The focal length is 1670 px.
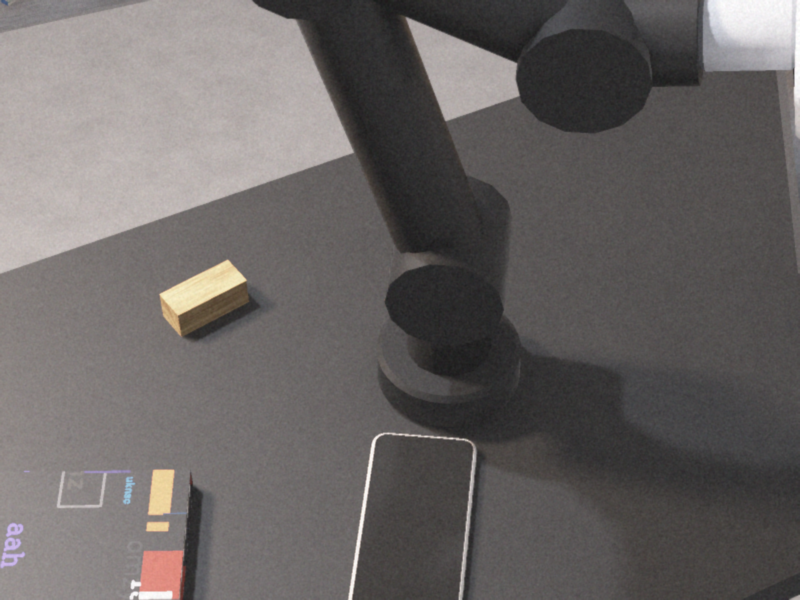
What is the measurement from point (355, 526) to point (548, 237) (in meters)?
0.322

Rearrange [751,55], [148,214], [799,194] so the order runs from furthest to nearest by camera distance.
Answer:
[148,214]
[799,194]
[751,55]

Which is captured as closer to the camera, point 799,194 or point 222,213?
point 799,194

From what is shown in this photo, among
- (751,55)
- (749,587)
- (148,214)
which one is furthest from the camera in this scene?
(148,214)

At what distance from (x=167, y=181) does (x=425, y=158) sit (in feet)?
5.578

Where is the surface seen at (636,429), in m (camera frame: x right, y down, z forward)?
(0.174, 0.095, 1.223)

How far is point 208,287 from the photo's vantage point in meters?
1.291

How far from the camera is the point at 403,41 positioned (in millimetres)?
1020

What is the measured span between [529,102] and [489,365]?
263 mm

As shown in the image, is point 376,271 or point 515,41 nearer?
point 515,41

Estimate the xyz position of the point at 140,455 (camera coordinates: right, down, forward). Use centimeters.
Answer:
(-18.9, 11.3, 121.2)

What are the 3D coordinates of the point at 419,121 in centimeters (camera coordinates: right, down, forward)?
(1.2, -11.3, 105.2)

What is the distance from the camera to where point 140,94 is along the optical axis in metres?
2.869

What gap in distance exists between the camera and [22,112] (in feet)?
9.320

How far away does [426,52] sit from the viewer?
293.8 cm

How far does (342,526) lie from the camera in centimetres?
116.8

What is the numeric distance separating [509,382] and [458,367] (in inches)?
1.62

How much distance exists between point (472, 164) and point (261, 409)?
31.3cm

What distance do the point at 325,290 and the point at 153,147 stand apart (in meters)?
1.517

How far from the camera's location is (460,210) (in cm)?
111.0

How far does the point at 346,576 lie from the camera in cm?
114.0

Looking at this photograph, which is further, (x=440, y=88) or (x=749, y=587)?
(x=440, y=88)

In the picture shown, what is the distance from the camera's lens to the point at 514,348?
4.041 ft
